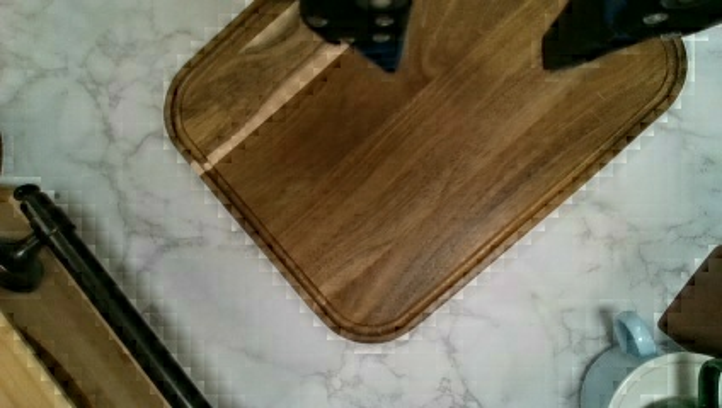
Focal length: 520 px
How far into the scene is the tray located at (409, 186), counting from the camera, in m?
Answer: 0.449 m.
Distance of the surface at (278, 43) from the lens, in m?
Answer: 0.469 m.
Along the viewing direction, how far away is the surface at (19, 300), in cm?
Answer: 38.3 cm.
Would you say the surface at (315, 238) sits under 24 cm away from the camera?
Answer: No.
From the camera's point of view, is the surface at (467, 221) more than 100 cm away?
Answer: No.
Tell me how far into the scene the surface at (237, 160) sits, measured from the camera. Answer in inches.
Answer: 18.4 in.
